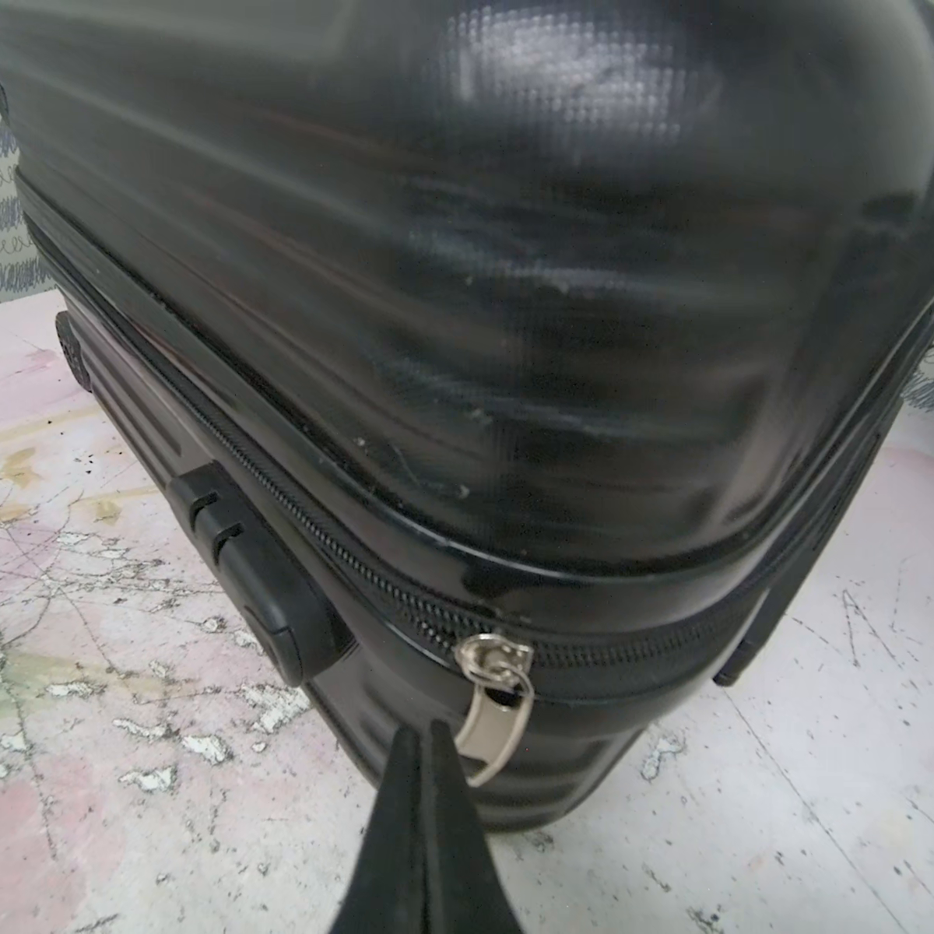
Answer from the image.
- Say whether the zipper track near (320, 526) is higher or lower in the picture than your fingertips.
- Higher.
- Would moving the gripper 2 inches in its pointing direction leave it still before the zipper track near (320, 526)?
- No.
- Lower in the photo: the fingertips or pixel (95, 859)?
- Pixel (95, 859).
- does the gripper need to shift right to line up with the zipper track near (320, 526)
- No.
